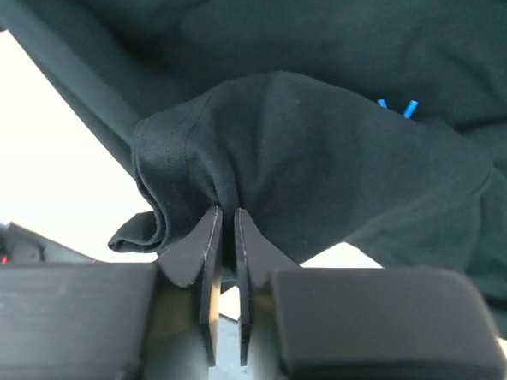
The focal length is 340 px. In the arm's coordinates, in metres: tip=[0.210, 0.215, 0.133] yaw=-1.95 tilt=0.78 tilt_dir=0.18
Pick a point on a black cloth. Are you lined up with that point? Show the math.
Black cloth: pixel (317, 33)
Where the gripper would land, going straight down: (227, 214)
Offset right in the picture ≈ 0.003 m
Offset up in the picture ≈ 0.094 m
Picture right, in the arm's axes = (cos(yaw), sin(yaw)) = (cos(-1.95), sin(-1.95)) = (-0.370, -0.929)
Picture up, in the arm's axes = (-sin(yaw), cos(yaw)) = (0.929, -0.370)
Move = offset right × picture right + offset up × picture up = 0.003 × (-0.370, -0.929) + 0.094 × (0.929, -0.370) = (0.086, -0.038) m
New position = tip + move = (0.210, 0.215) + (0.086, -0.038) = (0.296, 0.177) m
Distance to move = √(0.086² + (-0.038)²) = 0.094 m
Lined up (within 0.02 m)? 0.094 ≥ 0.02, so no
